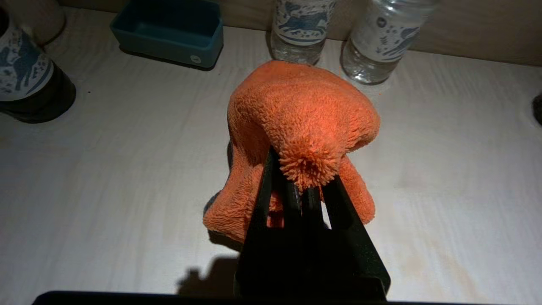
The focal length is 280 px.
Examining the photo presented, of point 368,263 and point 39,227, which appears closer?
point 368,263

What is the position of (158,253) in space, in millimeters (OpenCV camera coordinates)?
(-96, 83, 234)

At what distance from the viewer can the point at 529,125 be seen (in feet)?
1.043

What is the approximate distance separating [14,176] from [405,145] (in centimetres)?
38.9

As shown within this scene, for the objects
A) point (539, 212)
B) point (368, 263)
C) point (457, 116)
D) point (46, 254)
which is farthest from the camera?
point (457, 116)

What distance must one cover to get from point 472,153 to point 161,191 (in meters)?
0.328

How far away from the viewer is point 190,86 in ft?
1.027

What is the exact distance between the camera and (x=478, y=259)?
0.247m

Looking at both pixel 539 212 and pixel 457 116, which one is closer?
pixel 539 212

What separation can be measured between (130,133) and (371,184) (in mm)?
250

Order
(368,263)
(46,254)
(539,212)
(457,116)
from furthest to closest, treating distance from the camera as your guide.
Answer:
(457,116)
(539,212)
(46,254)
(368,263)

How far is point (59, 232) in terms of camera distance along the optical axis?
0.775ft

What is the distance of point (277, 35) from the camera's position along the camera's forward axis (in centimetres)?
30.1

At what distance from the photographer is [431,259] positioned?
0.803ft

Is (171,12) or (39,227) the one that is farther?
(171,12)

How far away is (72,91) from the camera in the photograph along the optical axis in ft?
0.958

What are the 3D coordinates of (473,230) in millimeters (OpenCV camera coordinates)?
(193, 71, 259)

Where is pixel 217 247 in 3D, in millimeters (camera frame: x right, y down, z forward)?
(-46, 79, 238)

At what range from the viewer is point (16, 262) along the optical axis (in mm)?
224

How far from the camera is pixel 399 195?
270 mm

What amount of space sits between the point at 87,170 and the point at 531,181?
45.1 centimetres

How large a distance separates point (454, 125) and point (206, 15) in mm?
309

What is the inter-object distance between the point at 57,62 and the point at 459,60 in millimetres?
499
